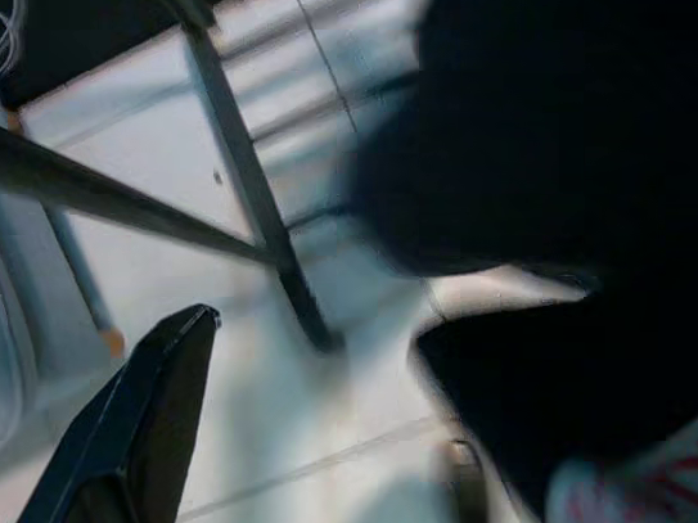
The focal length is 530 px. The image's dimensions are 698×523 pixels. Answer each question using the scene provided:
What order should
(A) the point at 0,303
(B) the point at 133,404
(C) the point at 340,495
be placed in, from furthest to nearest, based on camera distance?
(C) the point at 340,495 → (A) the point at 0,303 → (B) the point at 133,404

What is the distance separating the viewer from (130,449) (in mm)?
72

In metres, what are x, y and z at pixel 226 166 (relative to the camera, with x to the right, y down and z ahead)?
(-0.161, -0.125, 0.687)

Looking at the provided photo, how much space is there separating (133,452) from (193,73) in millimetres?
731

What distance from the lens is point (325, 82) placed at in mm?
666

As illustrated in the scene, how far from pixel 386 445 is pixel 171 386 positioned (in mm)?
616

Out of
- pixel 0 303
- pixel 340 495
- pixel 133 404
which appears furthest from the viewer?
pixel 340 495

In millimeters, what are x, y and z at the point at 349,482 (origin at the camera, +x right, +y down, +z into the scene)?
(0, 279, 665)

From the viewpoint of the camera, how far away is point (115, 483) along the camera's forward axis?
0.069m

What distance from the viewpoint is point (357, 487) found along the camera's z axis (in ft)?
2.174

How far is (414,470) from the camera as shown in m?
0.653

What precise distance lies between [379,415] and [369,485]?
0.285 feet

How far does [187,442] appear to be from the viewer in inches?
3.66

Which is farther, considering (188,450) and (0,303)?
(0,303)

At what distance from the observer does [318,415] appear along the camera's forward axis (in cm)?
67.7

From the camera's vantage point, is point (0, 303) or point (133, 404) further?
point (0, 303)

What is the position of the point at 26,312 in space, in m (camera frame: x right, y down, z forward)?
(-0.288, 0.046, 0.461)

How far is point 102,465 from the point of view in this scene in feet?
0.226

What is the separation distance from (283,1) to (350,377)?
0.501 meters

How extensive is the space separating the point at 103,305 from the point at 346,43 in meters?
0.484

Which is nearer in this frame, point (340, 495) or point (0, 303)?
point (0, 303)

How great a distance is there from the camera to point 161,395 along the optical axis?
3.24 inches
